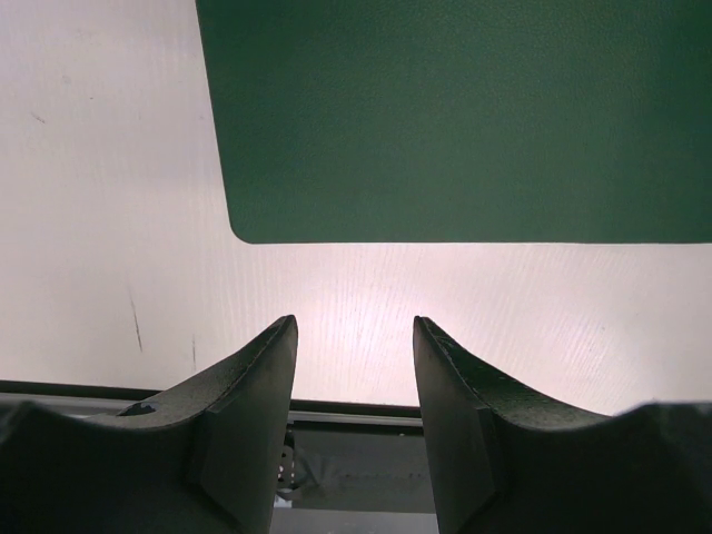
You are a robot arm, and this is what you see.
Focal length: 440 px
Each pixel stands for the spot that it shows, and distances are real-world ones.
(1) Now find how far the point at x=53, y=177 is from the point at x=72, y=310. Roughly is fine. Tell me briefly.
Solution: Best guess: 10 cm.
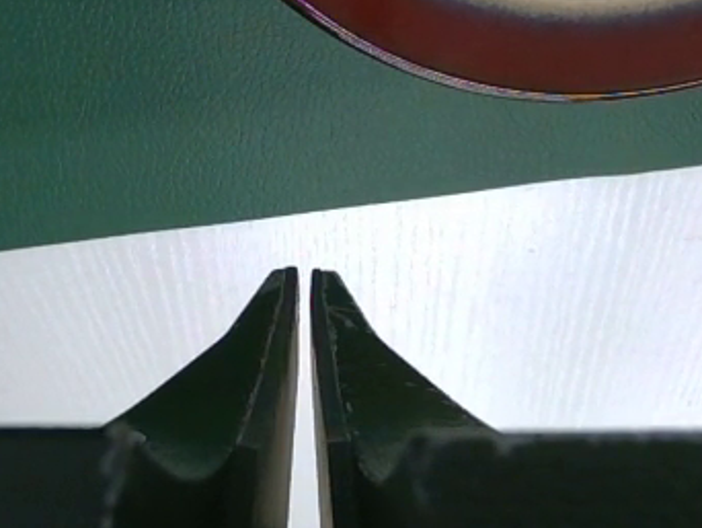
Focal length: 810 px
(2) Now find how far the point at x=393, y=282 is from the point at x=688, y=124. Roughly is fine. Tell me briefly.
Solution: Best guess: 9 cm.
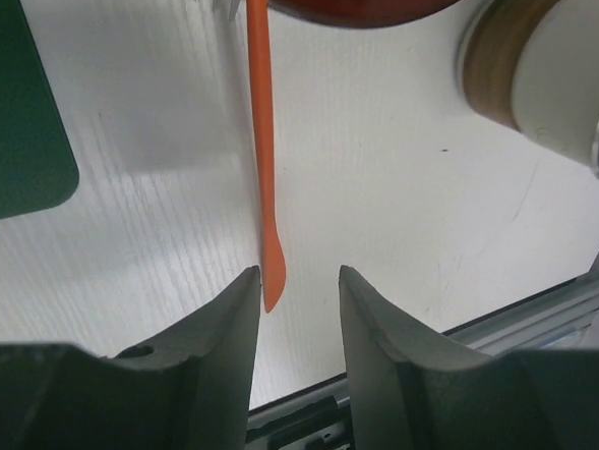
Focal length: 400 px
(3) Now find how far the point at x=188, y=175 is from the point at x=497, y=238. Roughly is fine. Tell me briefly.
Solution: Best guess: 24 cm.
